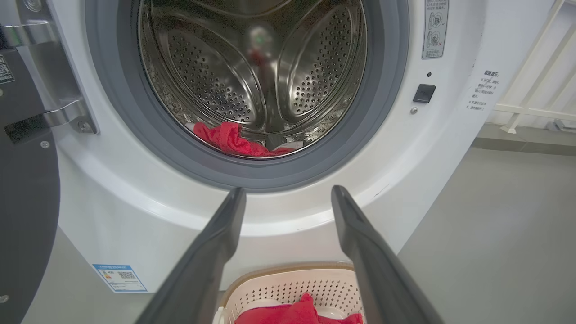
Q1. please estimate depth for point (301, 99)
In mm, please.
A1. 603 mm

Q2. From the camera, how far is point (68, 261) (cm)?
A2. 51.1 cm

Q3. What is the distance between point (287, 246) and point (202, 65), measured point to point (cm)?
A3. 47.2 cm

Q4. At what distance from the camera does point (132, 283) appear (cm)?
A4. 44.0 cm

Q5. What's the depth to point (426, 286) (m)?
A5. 0.534 m

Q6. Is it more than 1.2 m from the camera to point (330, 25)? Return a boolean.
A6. False

